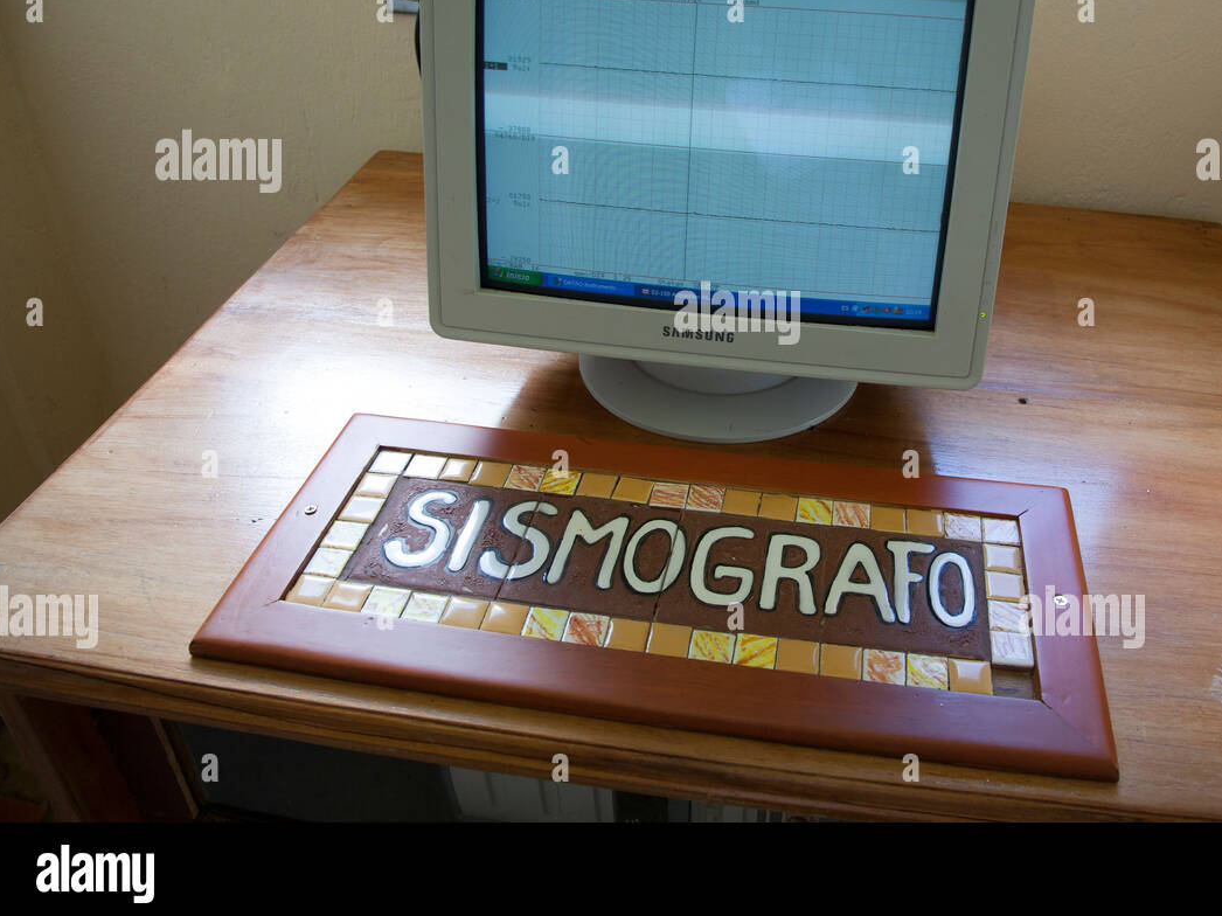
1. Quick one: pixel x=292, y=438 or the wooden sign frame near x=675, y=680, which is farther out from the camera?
pixel x=292, y=438
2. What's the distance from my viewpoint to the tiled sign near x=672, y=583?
80.8 cm
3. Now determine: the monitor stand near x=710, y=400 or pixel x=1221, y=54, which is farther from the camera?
pixel x=1221, y=54
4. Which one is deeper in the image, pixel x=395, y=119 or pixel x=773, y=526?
pixel x=395, y=119
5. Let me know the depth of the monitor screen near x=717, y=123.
86.4 cm
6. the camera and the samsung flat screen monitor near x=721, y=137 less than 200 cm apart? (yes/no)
yes
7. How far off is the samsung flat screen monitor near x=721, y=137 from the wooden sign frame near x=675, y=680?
36.7 cm
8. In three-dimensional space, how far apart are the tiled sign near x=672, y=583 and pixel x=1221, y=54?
77.4 cm
